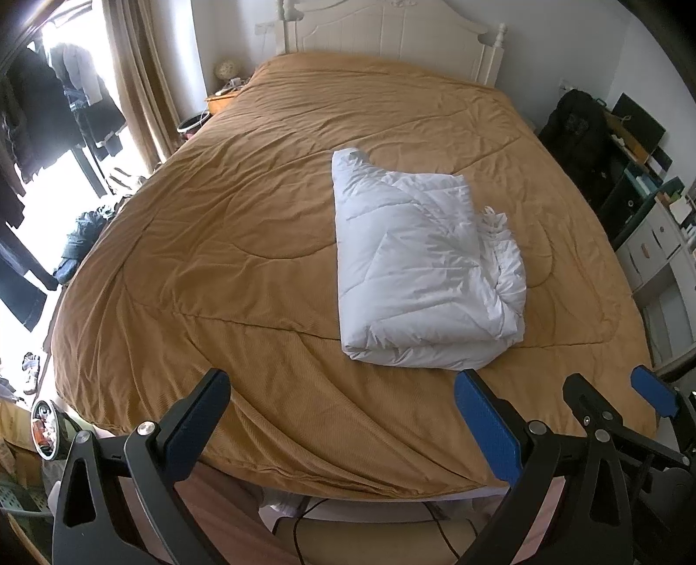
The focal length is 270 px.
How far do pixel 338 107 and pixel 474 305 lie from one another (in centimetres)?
89.8

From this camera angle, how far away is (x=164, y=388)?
1.065 feet

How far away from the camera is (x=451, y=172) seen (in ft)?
2.144

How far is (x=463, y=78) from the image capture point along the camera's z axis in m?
1.368

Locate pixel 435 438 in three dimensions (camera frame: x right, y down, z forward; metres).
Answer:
(0.119, 0.209, 0.311)

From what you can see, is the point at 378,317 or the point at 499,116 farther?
the point at 499,116

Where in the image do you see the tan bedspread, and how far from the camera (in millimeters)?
(216, 243), 492 millimeters

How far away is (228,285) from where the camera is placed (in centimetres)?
43.6

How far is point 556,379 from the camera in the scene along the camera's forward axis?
1.185 feet

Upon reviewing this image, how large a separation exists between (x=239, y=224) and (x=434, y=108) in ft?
3.128

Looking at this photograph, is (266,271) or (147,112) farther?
(147,112)

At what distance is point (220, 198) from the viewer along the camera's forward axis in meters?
0.564

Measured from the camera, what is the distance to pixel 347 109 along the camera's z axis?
34.29 inches

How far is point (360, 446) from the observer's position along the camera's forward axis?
303 mm

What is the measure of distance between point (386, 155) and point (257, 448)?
0.712 metres

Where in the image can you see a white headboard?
(391, 30)

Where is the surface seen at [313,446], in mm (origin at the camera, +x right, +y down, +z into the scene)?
(-44, 208, 301)

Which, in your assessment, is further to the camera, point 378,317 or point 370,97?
point 370,97

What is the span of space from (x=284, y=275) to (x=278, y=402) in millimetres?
209
